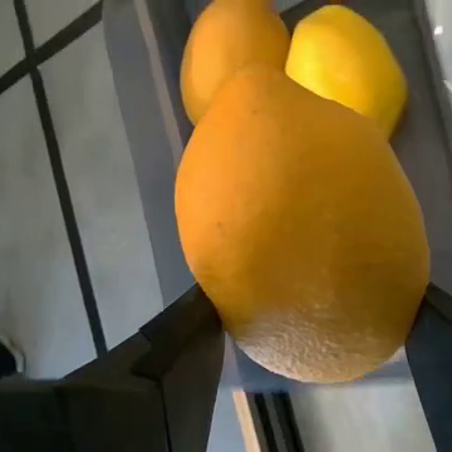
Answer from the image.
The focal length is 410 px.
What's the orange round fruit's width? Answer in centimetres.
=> 4.9 cm
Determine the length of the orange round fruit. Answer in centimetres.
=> 7.0 cm
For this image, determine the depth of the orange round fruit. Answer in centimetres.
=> 7.8 cm
